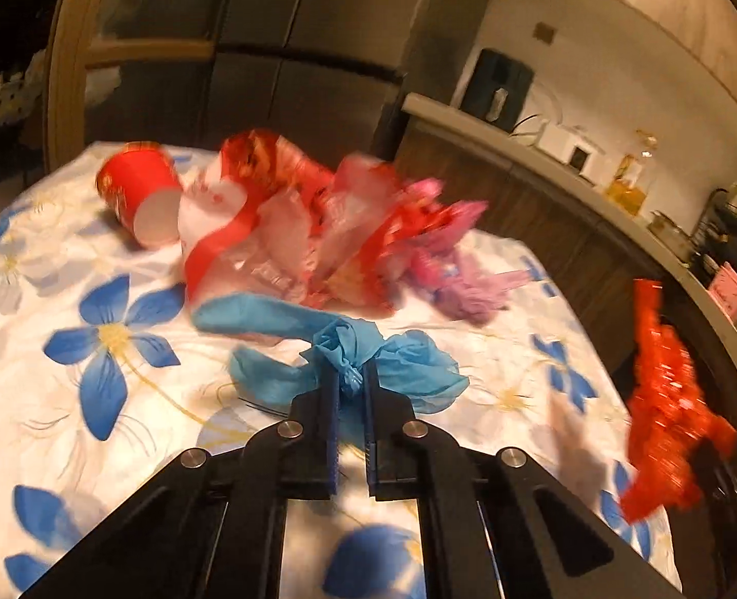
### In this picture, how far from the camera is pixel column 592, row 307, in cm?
It's about 80.1 centimetres away.

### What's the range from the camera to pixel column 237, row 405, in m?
Looks like 0.144 metres.

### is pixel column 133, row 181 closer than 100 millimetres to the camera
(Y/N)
N

